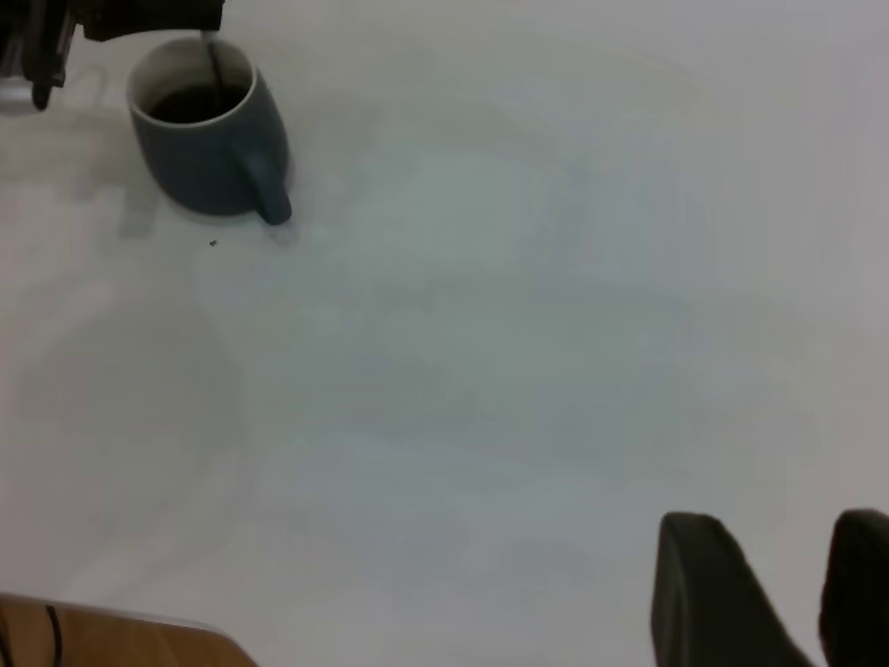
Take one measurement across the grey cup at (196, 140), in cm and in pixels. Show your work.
Physical span ≈ 9.0 cm
Endpoints: (145, 155), (280, 116)
Span in the image = √((280 − 145)² + (155 − 116)²) = 141 px
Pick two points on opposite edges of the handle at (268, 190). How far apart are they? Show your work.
Physical span ≈ 6.1 cm
Endpoints: (247, 141), (282, 222)
Span in the image = √((282 − 247)² + (222 − 141)²) = 88 px
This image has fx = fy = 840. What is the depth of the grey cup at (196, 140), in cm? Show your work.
Distance = focal length × physical span / span in the image = 840 × 9.0 / 141 = 53.6 cm
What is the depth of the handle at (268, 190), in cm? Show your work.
Distance = focal length × physical span / span in the image = 840 × 6.1 / 88 = 58.2 cm
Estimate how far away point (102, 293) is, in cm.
55.5
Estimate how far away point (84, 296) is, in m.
0.55
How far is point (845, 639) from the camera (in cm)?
12.3
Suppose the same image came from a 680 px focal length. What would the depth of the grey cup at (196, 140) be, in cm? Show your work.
Distance = focal length × physical span / span in the image = 680 × 9.0 / 141 = 43.4 cm
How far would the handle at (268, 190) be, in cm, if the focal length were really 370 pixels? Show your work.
Distance = focal length × physical span / span in the image = 370 × 6.1 / 88 = 25.6 cm
